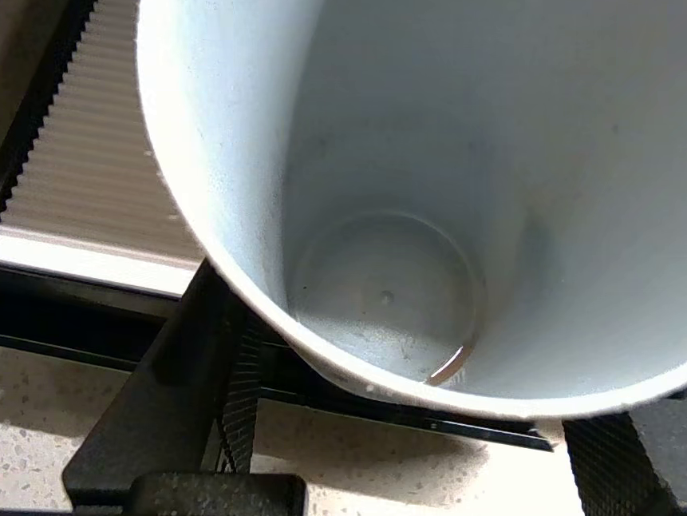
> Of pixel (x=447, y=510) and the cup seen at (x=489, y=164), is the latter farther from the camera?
No.
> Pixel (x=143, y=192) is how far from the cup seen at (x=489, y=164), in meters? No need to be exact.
0.12 m.
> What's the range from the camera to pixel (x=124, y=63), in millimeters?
202 mm.
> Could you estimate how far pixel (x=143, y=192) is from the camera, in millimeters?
185 mm.
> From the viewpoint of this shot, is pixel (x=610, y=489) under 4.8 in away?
Yes.
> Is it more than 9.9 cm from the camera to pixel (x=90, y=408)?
Yes.
